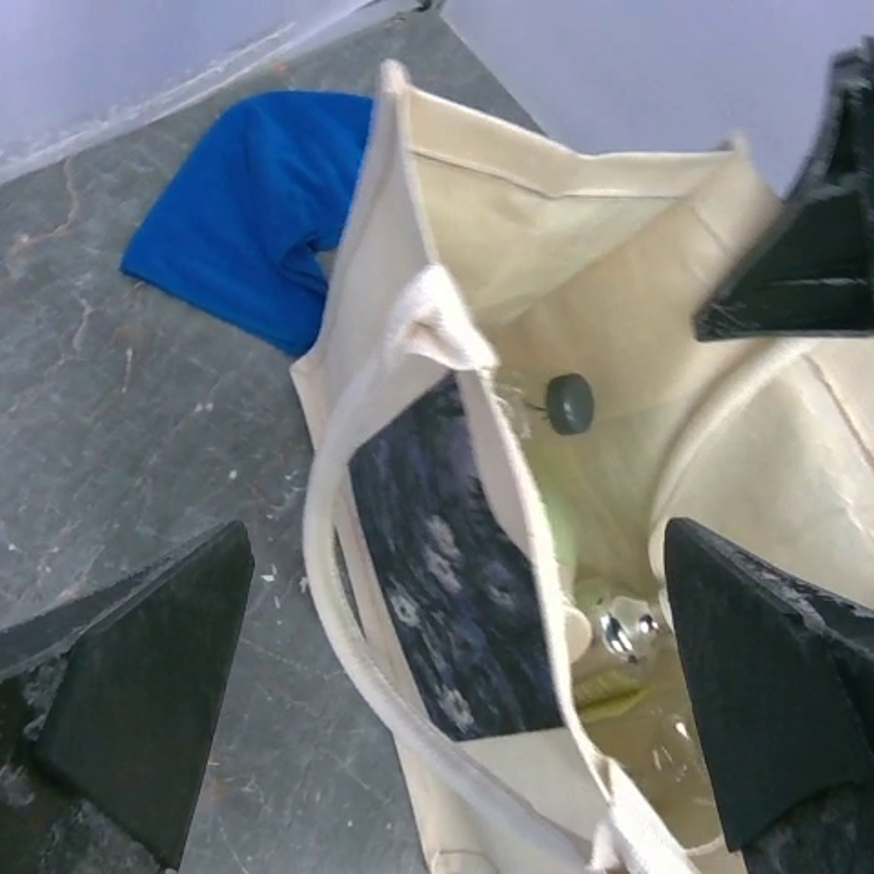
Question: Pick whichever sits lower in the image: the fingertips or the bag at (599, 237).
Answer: The fingertips.

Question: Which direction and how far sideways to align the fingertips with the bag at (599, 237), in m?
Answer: 0.072 m right.

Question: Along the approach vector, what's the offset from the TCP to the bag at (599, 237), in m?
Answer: 0.223 m.

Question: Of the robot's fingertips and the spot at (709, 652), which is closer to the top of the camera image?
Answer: The robot's fingertips.

